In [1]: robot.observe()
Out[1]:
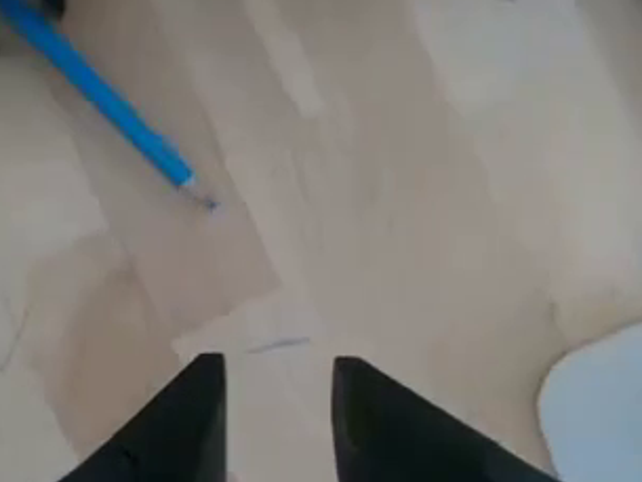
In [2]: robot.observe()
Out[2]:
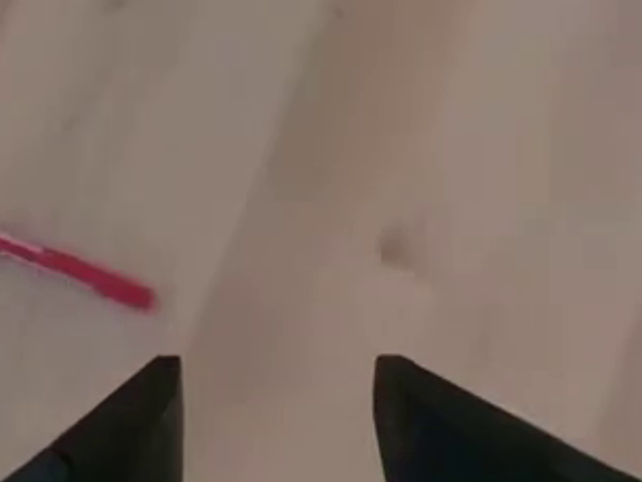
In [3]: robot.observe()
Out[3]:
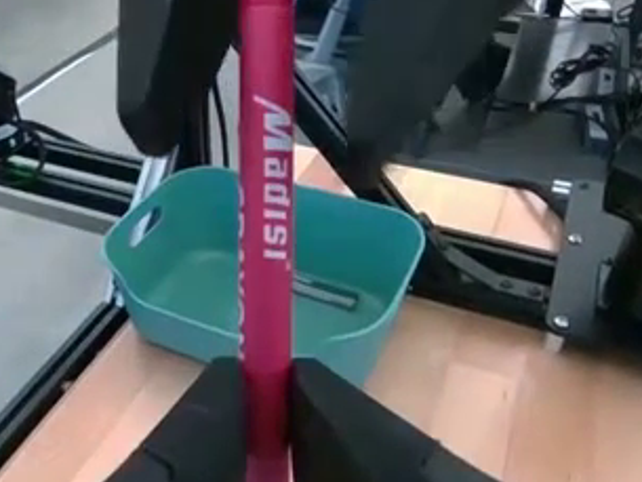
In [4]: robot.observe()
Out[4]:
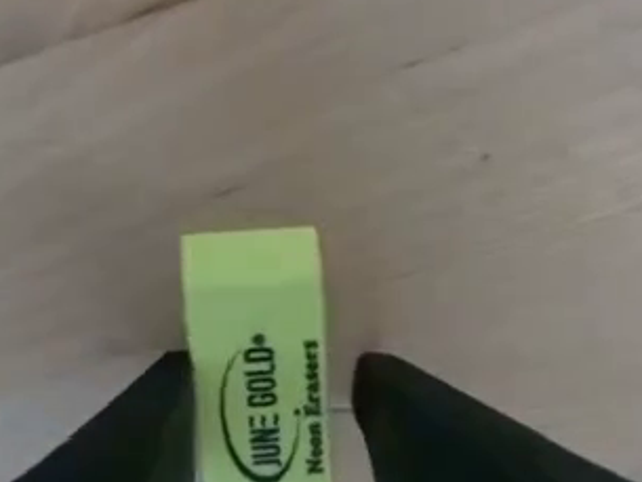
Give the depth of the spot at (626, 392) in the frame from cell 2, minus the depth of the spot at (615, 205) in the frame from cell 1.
-45mm
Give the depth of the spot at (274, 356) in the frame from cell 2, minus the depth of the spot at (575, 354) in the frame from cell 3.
-290mm
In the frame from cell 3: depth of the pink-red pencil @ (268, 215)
98mm
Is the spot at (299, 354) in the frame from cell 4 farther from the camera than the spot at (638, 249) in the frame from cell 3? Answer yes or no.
no
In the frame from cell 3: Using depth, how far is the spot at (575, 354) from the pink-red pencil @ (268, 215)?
463mm
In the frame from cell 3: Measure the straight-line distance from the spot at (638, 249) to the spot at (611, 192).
45mm
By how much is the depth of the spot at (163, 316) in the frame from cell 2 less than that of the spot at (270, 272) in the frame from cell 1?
38mm
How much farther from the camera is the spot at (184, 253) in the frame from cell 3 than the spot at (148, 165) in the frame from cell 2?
327mm
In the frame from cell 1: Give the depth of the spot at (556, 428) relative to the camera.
266mm
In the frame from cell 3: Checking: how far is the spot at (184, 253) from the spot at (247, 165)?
458mm
